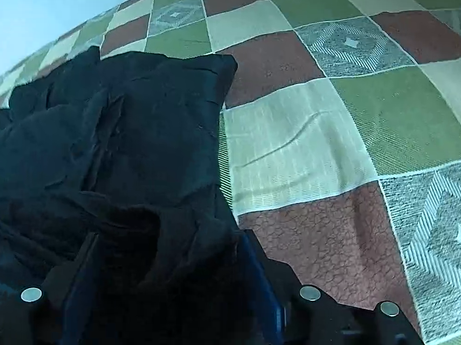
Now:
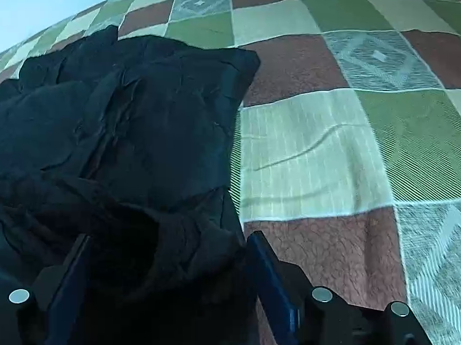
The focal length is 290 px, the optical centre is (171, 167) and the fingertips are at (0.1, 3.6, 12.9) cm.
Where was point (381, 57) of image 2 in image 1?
[353, 43]
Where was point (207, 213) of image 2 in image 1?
[202, 207]
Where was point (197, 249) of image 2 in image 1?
[195, 237]
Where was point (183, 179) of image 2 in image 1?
[176, 182]
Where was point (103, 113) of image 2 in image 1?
[94, 131]
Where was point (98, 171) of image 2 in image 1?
[97, 184]
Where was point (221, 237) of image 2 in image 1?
[217, 227]
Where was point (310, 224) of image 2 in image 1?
[300, 209]
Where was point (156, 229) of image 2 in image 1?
[157, 222]
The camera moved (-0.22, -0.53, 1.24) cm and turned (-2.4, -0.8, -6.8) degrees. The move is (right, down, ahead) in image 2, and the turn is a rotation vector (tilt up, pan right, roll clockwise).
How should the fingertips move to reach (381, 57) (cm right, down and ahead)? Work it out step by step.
Same point in image 1: (353, 43)
Lens distortion: too large to triangulate
Depth by eye: about 21.1 cm
Right of the camera: about 20.3 cm
Down from the camera: about -10.7 cm
Offset = (right, down, depth) - fingertips = (20.3, -10.7, 21.1) - (0.1, 3.6, 12.9) = (20.2, -14.3, 8.2) cm
Is that point where the fingertips would close? no
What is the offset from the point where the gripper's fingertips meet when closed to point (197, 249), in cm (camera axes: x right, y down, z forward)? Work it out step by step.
Same point in image 1: (195, 237)
Lens distortion: too large to triangulate
Depth by eye: about 13.7 cm
Right of the camera = (x - centre x) * depth / focal length = (197 - 171) * 13.7 / 290 = 1.2 cm
Down from the camera = (y - centre y) * depth / focal length = (249 - 167) * 13.7 / 290 = 3.9 cm
Offset = (right, down, depth) - fingertips = (1.2, 3.9, 13.7) - (0.1, 3.6, 12.9) = (1.1, 0.3, 0.8) cm
Is that point where the fingertips would close? maybe
